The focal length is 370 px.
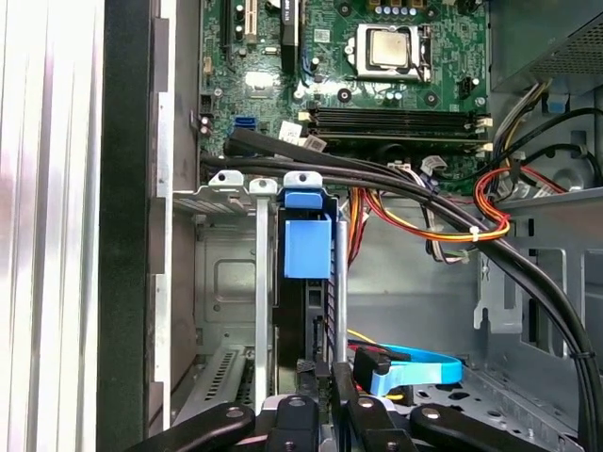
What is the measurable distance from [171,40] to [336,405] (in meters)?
0.16

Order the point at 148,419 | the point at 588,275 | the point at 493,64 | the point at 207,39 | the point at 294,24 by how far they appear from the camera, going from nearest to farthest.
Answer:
the point at 148,419 → the point at 294,24 → the point at 588,275 → the point at 207,39 → the point at 493,64

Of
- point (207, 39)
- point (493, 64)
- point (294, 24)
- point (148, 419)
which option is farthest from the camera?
point (493, 64)

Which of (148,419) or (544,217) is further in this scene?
(544,217)

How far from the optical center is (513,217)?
285 millimetres

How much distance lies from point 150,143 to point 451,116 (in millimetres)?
255

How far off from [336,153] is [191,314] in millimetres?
174

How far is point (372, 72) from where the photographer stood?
0.31 metres

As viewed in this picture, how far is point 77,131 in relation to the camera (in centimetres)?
31.7

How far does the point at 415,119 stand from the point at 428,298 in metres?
0.15

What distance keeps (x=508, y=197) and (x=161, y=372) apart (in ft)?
0.93

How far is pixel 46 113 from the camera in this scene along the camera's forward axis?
1.038 feet

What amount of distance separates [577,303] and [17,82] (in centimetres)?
45.3

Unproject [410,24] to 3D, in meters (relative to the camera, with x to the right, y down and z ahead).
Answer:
(0.093, -0.177, 0.315)

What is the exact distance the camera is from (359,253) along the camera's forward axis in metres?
0.33

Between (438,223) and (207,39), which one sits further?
(207,39)

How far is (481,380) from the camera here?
0.886 feet

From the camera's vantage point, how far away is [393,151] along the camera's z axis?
29.1cm

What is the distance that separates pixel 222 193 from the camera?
18.3 cm

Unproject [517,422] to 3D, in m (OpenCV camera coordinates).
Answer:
(0.128, 0.114, 0.219)

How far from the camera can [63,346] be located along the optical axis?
12.26 inches

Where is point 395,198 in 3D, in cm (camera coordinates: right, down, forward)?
(8.2, -2.8, 32.6)

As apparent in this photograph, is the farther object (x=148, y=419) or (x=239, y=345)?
(x=239, y=345)
